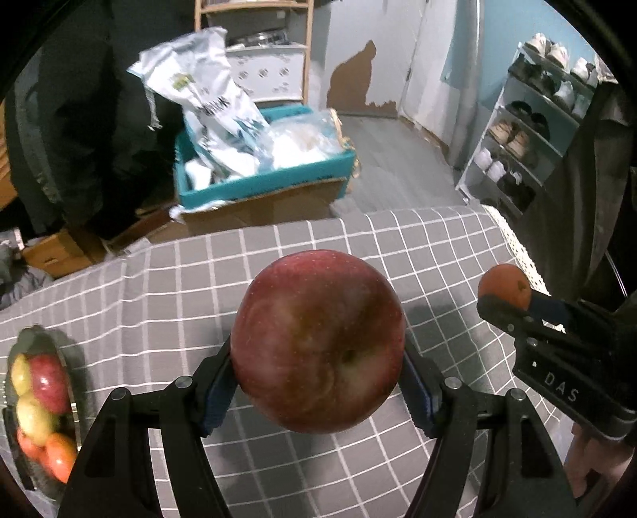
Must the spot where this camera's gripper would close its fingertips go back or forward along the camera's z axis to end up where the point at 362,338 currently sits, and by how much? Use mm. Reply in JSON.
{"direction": "back", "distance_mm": 52}

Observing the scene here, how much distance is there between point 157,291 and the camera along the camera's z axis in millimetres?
226

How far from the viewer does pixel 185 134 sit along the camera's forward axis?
0.44 m

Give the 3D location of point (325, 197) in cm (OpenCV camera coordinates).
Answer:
(1.7, -15.4, 51.5)

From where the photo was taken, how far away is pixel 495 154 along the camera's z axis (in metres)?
0.79

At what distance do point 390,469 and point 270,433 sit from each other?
12.2cm

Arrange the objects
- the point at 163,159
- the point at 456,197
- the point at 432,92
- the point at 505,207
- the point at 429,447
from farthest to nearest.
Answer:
the point at 432,92
the point at 456,197
the point at 505,207
the point at 163,159
the point at 429,447

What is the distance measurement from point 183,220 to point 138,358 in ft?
0.93

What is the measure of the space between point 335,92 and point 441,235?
1.44 m

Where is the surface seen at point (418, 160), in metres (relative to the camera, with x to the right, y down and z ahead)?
(0.569, -0.608, 1.191)

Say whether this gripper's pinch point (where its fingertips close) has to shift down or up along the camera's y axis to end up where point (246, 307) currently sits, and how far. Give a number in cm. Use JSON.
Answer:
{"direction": "up", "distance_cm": 2.1}

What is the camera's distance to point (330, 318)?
7.5 cm

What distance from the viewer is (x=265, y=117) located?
0.53m

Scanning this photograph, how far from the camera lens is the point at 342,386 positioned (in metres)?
0.07

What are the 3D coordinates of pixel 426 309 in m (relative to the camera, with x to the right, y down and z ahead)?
(0.134, 0.050, 0.276)

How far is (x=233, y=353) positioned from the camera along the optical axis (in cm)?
8.4

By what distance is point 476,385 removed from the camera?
0.727 feet

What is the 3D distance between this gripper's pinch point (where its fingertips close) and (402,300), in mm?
181

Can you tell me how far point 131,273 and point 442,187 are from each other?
1.27 m

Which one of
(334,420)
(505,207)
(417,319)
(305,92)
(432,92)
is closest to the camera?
(334,420)

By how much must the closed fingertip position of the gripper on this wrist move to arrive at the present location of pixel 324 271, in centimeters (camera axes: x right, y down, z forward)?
(0.3, -3.4, -4.8)

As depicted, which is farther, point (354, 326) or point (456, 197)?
point (456, 197)

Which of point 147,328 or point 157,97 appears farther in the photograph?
point 157,97

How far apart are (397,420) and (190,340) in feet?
0.73

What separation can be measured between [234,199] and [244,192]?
0.89 inches

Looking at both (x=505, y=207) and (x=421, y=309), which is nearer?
(x=421, y=309)

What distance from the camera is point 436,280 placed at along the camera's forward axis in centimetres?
29.7
